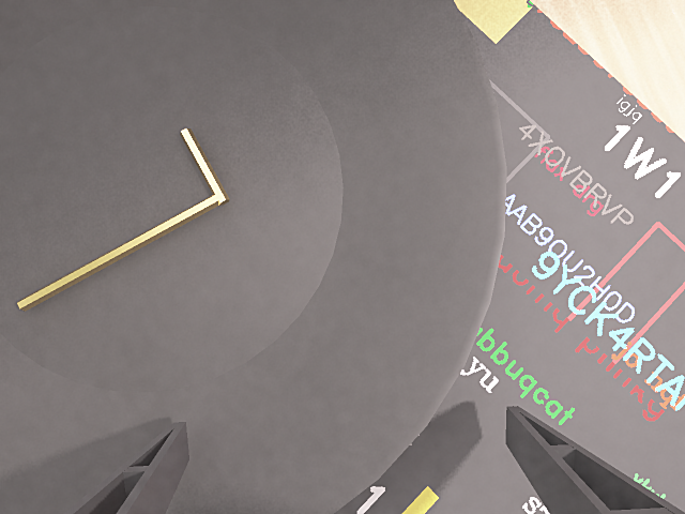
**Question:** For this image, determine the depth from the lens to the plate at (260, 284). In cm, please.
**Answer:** 16.8 cm.

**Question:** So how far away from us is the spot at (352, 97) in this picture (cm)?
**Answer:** 17.1 cm.

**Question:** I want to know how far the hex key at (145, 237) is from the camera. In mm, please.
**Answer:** 165 mm.

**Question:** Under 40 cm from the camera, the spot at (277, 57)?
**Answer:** Yes.

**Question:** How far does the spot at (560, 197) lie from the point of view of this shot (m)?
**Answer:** 0.176 m.

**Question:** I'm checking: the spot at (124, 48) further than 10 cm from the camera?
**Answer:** Yes.

